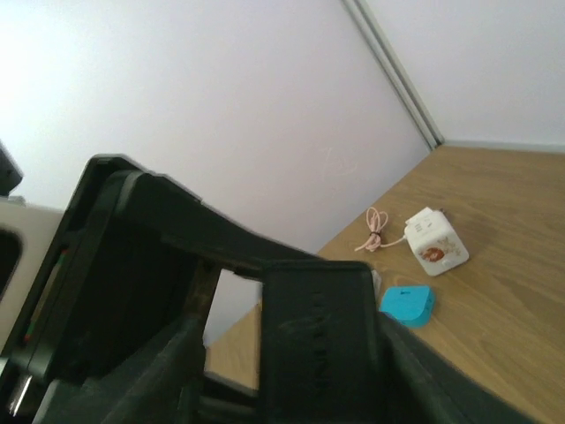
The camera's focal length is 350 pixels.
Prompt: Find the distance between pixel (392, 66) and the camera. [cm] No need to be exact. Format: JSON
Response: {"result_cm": 70}

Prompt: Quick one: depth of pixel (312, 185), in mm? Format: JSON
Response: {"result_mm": 741}

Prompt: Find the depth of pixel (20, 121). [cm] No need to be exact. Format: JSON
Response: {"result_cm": 59}

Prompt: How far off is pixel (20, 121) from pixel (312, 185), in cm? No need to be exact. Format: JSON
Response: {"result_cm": 55}

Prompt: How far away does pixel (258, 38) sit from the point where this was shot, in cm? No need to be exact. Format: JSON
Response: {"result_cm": 64}

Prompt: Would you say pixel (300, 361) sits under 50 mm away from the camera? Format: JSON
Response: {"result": false}

